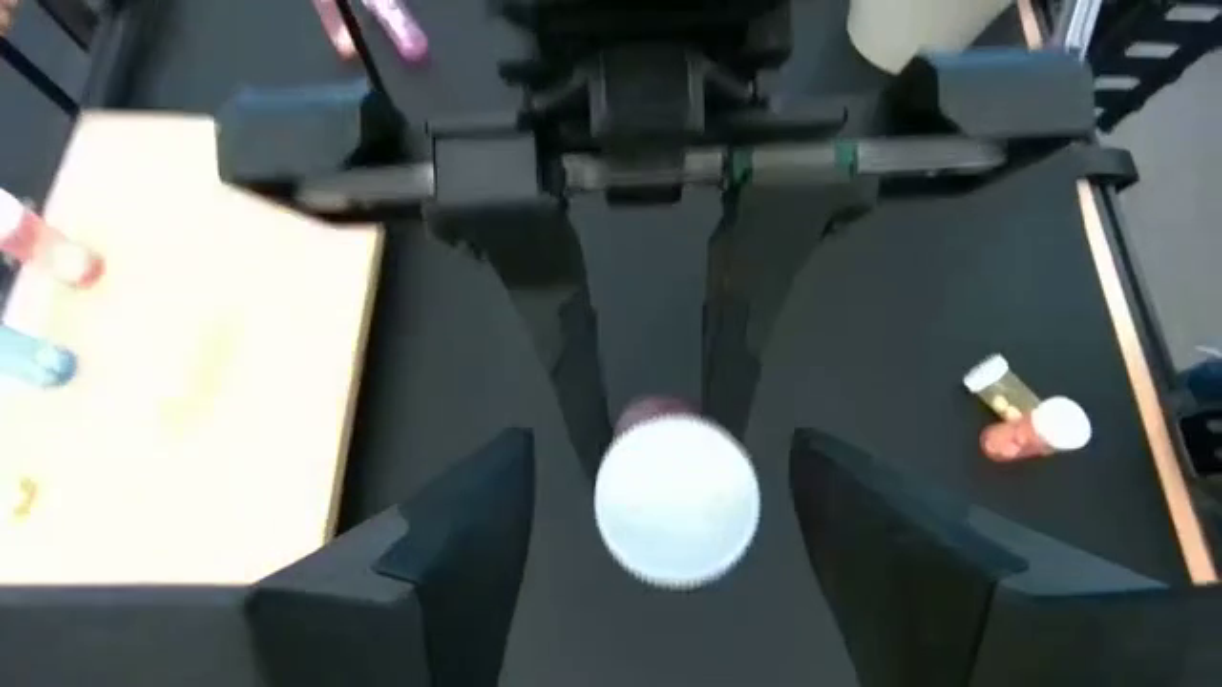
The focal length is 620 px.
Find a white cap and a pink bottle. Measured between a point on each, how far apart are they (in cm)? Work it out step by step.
White cap: pixel (676, 485), depth ≈ 9.8 cm
Pink bottle: pixel (35, 245), depth ≈ 31.8 cm
Offset in the image plane ≈ 32.0 cm
Depth offset = 31.8 − 9.8 = 22.0 cm
Total distance = √(offset in the image plane² + depth offset²) = √(32.0² + 22.0²) = 38.8 cm
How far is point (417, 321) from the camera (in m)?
0.398
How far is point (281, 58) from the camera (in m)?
0.464
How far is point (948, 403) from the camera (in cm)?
39.8
